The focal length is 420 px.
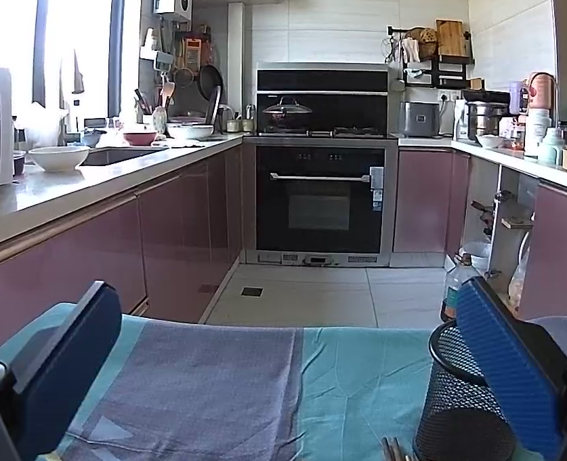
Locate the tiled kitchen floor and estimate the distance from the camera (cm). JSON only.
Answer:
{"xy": [318, 289], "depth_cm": 222.7}

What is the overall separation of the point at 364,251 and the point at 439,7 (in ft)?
5.922

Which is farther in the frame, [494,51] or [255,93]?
[255,93]

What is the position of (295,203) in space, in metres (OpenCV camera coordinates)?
(0.067, -0.160, 2.441)

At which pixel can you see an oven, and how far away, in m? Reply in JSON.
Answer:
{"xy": [322, 196], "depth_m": 2.412}

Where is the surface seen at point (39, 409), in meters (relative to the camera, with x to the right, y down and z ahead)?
(-0.047, 0.037, 0.066)

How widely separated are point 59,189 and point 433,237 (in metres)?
2.138

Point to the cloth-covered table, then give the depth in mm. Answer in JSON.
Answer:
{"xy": [217, 406], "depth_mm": 324}

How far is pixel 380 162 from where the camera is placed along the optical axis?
2.313 meters

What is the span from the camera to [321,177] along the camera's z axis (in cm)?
236.7

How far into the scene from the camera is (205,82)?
266.5 cm

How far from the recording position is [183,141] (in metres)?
1.861

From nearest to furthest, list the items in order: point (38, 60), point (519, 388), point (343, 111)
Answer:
point (519, 388) → point (38, 60) → point (343, 111)

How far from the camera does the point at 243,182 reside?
2.428 meters

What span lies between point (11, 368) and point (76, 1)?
7.044 ft

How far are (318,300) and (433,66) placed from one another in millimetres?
1774

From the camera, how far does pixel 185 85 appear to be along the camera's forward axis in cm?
259.6

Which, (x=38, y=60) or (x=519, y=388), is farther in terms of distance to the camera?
(x=38, y=60)

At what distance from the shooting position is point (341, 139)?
2.301 m

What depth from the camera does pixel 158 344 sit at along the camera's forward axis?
399 millimetres
